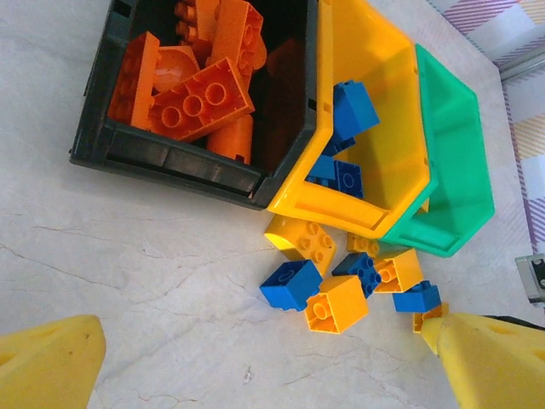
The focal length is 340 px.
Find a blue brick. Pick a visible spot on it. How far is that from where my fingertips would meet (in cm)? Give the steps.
Where the fingertips would meet: pixel (270, 332), depth ≈ 9.3 cm
Blue brick: pixel (294, 283), depth ≈ 22.7 cm
Forward = object depth − fingertip depth = 22.7 − 9.3 = 13.4 cm
Right of the fingertips ≈ 1.7 cm
Down from the fingertips ≈ 1.8 cm
Straight-line distance = √(forward² + right² + down²) = √(13.4² + 1.7² + 1.8²) = 13.6 cm
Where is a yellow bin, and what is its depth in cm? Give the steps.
Pixel: (366, 50)
Edges: (340, 228), (390, 23)
Apparent size = √((390 − 340)² + (228 − 23)²) = 211 px
Physical size ≈ 18.1 cm
Depth = focal length × physical size / apparent size = 340 × 18.1 / 211 = 29.2 cm
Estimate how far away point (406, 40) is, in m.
0.292
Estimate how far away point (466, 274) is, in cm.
43.2
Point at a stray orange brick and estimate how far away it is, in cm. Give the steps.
Pixel: (210, 98)
Edges: (184, 81), (210, 132)
Apparent size = √((210 − 184)² + (132 − 81)²) = 57 px
Physical size ≈ 3.4 cm
Depth = focal length × physical size / apparent size = 340 × 3.4 / 57 = 20.3 cm
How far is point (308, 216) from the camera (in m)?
0.241
